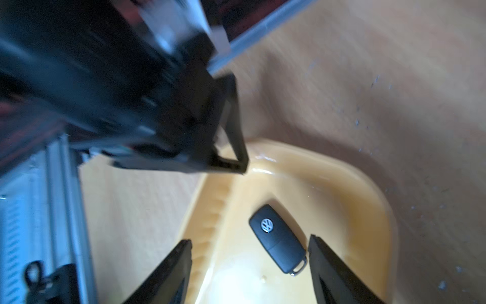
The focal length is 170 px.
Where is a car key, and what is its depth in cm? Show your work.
Location: (278, 238)
Edges: (265, 250), (291, 230)
Size in pixels = √((291 − 265)² + (250 − 230)²) = 33 px
True size ≈ 3.4 cm
Distance from the camera = focal length × true size / size in pixels = 170 × 3.4 / 33 = 17.5 cm
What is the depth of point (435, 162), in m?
0.185
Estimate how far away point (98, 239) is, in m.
0.246
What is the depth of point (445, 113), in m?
0.198
